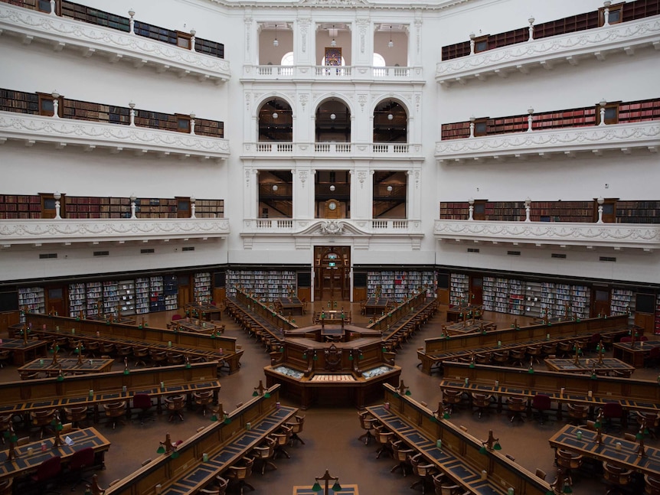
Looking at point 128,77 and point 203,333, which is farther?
point 128,77

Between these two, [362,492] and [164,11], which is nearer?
[362,492]

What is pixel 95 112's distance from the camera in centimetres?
1836

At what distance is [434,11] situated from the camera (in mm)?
21938

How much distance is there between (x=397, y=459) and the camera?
809cm

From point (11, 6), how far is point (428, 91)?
647 inches

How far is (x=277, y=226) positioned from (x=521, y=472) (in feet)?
56.1

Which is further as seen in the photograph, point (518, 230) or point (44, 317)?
point (518, 230)

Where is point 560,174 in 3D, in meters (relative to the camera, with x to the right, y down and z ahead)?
(9.21, -2.93, 19.03)

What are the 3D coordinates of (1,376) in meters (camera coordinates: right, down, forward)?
(-8.41, 3.32, 12.22)

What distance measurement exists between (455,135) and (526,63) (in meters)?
4.09

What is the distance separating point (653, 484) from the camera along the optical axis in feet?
21.8

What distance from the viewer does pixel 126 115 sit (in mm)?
19266

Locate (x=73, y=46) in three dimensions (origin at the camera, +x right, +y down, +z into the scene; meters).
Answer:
(-9.34, -7.33, 17.34)

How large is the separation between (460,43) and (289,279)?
13227 millimetres

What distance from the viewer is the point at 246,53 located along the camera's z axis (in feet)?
72.3

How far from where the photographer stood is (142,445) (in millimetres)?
8867

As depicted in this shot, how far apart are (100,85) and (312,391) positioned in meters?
15.0

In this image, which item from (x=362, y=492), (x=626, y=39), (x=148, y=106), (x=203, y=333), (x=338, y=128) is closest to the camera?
(x=362, y=492)

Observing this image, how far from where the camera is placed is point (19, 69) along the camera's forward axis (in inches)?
650

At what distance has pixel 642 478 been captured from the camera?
7.40m

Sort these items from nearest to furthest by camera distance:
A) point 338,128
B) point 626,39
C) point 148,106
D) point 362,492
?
point 362,492 < point 626,39 < point 148,106 < point 338,128

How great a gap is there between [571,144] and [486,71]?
4906mm
